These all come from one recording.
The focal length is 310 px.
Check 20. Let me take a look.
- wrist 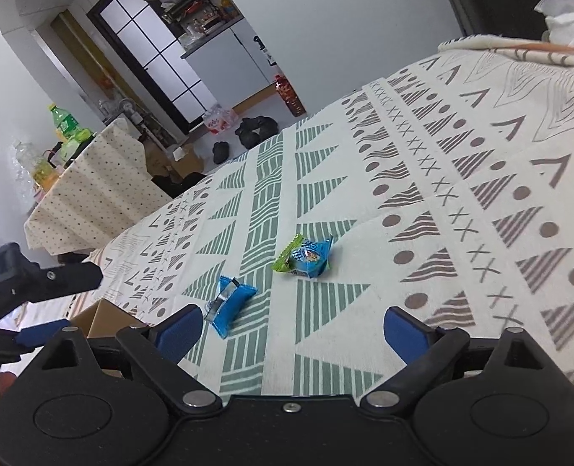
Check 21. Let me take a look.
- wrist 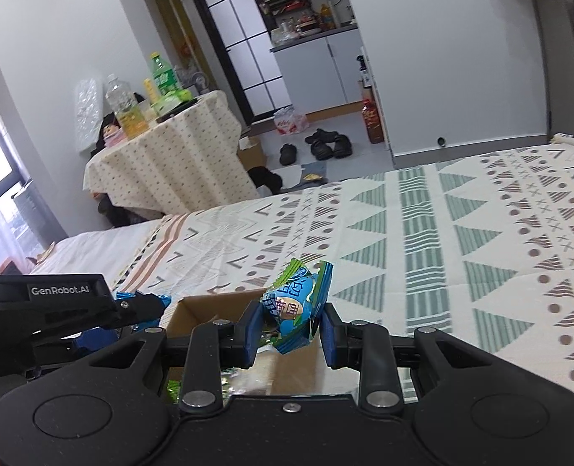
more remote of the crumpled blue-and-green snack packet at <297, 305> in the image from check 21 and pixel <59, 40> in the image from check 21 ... pixel <59, 40> in the image from check 21
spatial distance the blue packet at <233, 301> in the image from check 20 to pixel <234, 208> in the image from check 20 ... 8 in
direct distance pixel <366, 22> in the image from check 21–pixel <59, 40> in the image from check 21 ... 68 in
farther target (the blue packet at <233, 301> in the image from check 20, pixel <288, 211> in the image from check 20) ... pixel <288, 211> in the image from check 20
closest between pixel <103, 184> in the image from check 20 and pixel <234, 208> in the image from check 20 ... pixel <234, 208> in the image from check 20
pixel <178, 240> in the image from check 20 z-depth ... 21 in
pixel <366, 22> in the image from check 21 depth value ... 47 in
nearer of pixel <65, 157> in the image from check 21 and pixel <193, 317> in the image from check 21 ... pixel <193, 317> in the image from check 21
